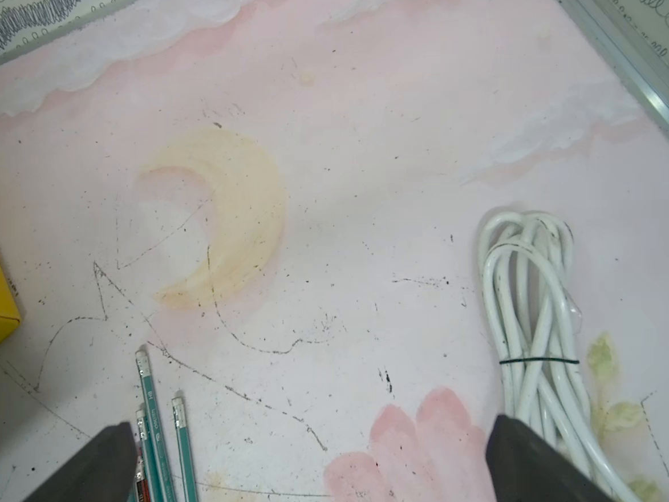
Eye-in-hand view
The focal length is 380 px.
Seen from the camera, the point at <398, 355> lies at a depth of 27.2 cm.
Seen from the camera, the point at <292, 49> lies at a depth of 35.1 cm.
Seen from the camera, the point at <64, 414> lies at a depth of 28.6 cm.
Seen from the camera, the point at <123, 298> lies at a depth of 30.5 cm.
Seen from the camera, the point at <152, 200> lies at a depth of 32.6 cm.
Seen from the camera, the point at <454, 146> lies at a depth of 30.6 cm.
